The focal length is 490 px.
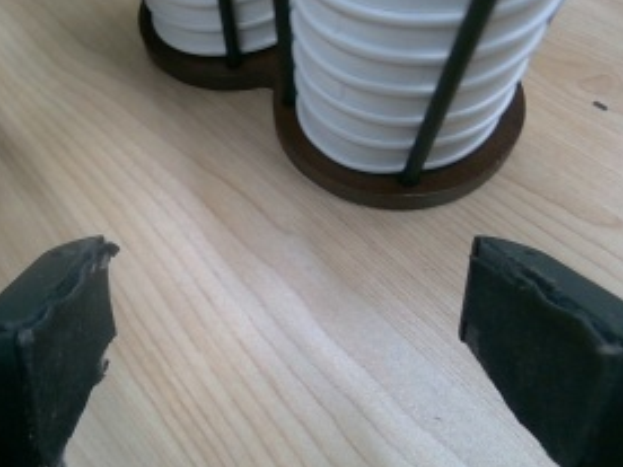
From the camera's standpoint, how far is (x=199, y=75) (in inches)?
9.30

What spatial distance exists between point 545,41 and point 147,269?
21.8 centimetres

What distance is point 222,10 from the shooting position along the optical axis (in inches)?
8.14

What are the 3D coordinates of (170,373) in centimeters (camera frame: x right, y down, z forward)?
(-5.2, 5.2, 17.6)

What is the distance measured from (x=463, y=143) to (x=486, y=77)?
0.04 metres

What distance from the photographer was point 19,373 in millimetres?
59

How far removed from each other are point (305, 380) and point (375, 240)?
0.206 ft

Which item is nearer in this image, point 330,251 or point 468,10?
point 468,10

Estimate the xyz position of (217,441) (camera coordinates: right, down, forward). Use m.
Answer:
(-0.032, 0.072, 0.165)

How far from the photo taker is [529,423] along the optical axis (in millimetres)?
85

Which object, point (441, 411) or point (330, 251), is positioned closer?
point (441, 411)

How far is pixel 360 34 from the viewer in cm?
15.0

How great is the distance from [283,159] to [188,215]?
0.05 meters

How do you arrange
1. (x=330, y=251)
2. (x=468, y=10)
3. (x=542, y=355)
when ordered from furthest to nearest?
(x=330, y=251), (x=468, y=10), (x=542, y=355)

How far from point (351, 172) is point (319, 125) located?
0.02 meters

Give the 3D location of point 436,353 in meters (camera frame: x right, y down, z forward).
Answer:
(0.044, 0.043, 0.181)

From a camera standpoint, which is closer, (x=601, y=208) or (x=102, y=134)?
(x=601, y=208)

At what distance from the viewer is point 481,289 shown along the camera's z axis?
96 millimetres

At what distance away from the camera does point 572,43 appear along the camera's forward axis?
0.25 meters

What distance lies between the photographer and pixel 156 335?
18.3 cm

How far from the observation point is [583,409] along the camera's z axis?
0.07m

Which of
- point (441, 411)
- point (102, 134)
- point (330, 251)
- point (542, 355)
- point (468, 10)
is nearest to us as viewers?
point (542, 355)
